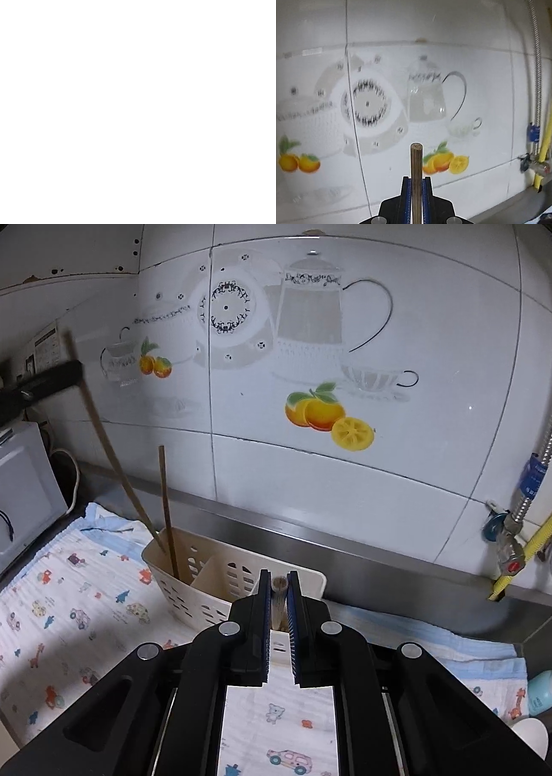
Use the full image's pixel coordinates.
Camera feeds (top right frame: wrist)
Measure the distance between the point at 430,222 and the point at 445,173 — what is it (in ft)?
0.928

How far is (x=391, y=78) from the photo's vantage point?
291 mm

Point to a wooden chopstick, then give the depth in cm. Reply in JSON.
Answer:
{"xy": [416, 181], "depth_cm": 10.9}

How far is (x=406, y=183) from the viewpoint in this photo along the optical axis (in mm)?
108

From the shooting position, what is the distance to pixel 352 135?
0.276 metres

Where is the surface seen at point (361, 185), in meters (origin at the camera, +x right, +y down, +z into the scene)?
(-0.083, 0.112, 0.287)

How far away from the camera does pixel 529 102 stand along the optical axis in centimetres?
42.1

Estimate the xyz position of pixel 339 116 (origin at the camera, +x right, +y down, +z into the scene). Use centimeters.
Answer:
(-10.5, 0.5, 26.7)

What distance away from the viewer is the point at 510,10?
377 millimetres

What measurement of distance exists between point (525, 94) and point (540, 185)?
27.9 centimetres

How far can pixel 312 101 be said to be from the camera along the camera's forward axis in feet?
0.820

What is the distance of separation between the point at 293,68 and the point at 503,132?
40.6 cm

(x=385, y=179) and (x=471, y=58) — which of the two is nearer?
(x=385, y=179)

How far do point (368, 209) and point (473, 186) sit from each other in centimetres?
21.8

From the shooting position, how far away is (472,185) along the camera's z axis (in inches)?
14.77

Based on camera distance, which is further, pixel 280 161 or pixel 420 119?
pixel 420 119

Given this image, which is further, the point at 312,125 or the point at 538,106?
the point at 538,106

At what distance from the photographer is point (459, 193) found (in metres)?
0.364
